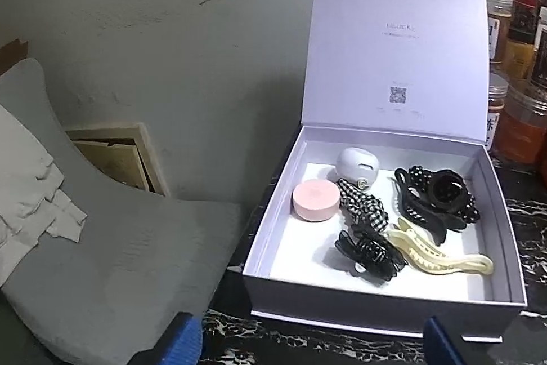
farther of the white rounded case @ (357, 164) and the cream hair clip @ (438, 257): white rounded case
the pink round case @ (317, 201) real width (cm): 4.9
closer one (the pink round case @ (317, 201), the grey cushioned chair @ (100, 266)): pink round case
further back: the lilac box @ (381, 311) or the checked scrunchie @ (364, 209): checked scrunchie
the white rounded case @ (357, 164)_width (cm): 4.9
